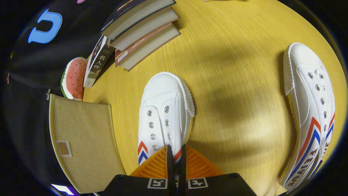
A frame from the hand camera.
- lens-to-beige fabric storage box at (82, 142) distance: 0.186 metres.
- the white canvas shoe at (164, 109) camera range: 0.161 metres.
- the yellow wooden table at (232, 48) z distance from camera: 0.169 metres.
